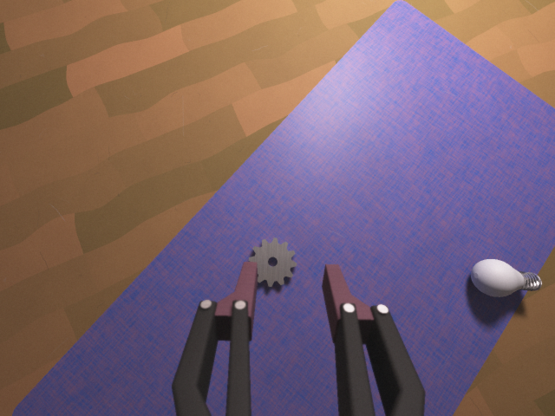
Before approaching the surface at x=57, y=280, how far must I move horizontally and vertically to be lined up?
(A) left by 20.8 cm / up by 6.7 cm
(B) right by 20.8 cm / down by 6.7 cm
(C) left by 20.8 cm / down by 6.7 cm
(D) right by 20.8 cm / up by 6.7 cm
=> C
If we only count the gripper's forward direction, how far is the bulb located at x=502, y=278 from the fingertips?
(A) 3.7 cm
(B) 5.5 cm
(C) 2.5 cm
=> B
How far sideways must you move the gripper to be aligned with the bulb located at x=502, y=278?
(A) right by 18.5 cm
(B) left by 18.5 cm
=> A
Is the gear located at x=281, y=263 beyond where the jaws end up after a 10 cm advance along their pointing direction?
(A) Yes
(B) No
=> B
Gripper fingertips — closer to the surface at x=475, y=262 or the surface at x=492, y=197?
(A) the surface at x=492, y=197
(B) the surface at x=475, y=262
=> B
